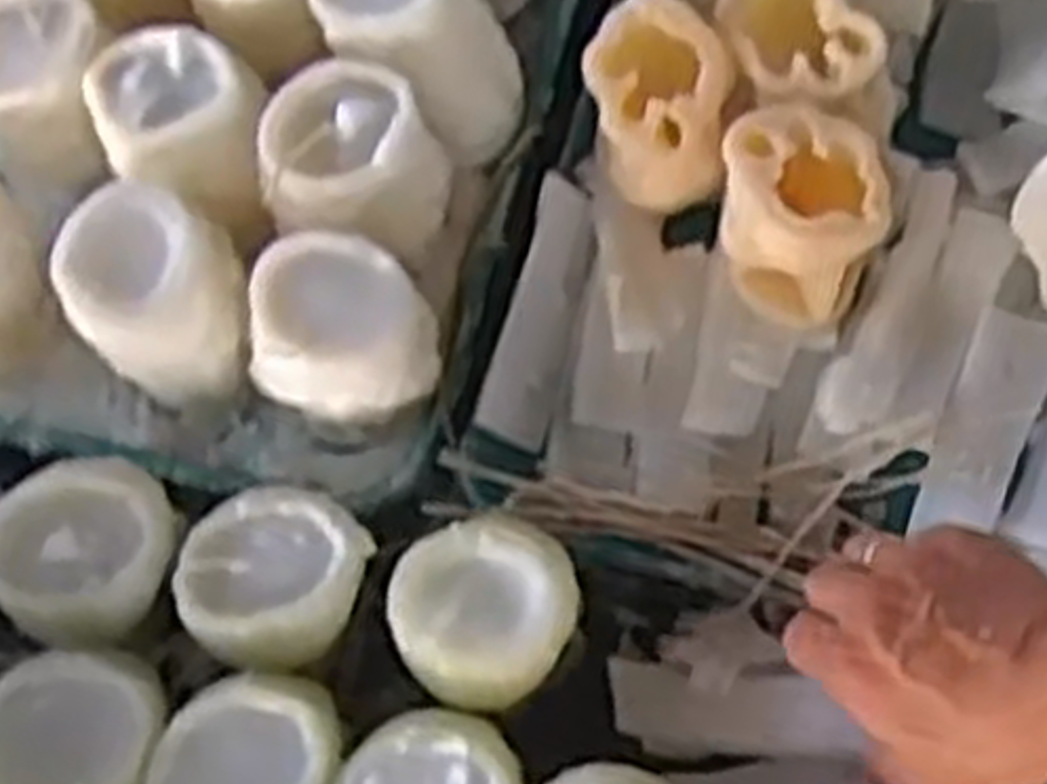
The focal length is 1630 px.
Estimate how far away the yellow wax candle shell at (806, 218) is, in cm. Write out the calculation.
Opposite edges: (805, 104), (805, 334)
Real size ≈ 9.7 cm
Apparent size = 334 - 104 = 230 px
Depth = focal length * real size / apparent size = 1630 * 9.7 / 230 = 68.7 cm
